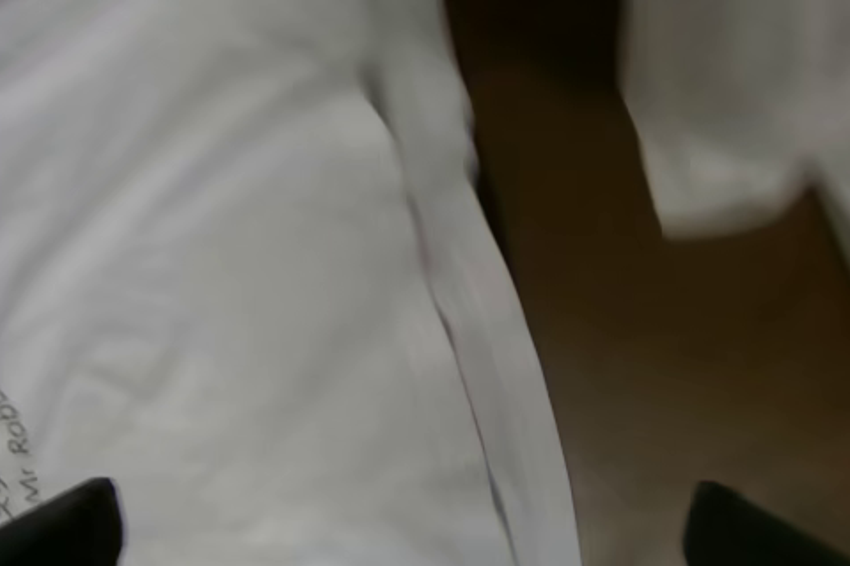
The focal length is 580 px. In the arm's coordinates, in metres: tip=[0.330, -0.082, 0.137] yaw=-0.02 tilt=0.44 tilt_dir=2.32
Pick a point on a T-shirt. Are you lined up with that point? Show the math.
T-shirt: at (194, 267)
Going straight down, the gripper lands at: (517, 363)
Error right in the picture ≈ -0.157 m
Error up in the picture ≈ 0.037 m
Picture right, in the arm's axes = (cos(yaw), sin(yaw)) = (cos(-0.02), sin(-0.02)) = (1.000, -0.020)
Picture up, in the arm's axes = (-sin(yaw), cos(yaw)) = (0.020, 1.000)
Move = error right · picture right + error up · picture up = -0.157 · (1.000, -0.020) + 0.037 · (0.020, 1.000) = (-0.156, 0.040) m
Goal = tip + move = (0.330, -0.082) + (-0.156, 0.040) = (0.174, -0.042) m
Length of the move = √((-0.156)² + 0.040²) = 0.161 m
Lined up (within 0.02 m)? 0.161 ≥ 0.02, so no
